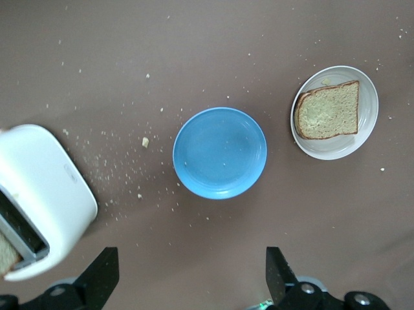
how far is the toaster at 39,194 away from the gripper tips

Approximately 324 mm

